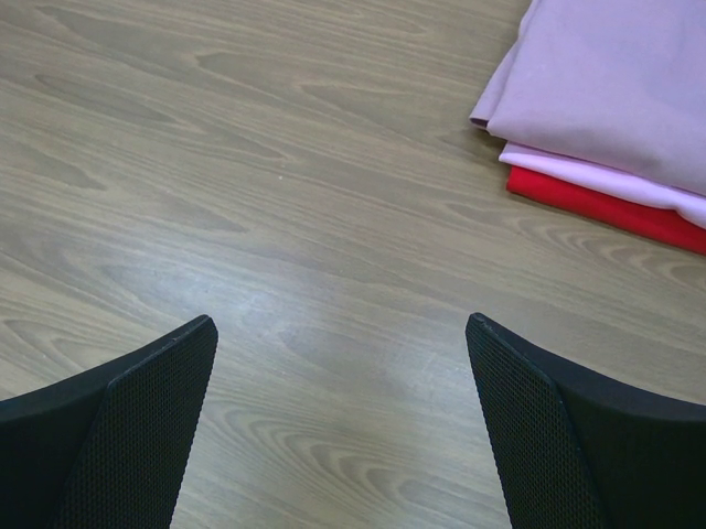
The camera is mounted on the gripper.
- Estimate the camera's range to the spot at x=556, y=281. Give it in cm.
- 32.9 centimeters
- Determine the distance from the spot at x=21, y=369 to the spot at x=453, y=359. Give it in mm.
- 326 millimeters
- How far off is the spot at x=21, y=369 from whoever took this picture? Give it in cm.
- 32.6 centimeters
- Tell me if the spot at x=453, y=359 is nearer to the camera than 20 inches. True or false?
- true
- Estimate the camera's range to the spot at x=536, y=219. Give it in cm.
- 34.4 centimeters
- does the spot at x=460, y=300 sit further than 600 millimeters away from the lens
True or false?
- false
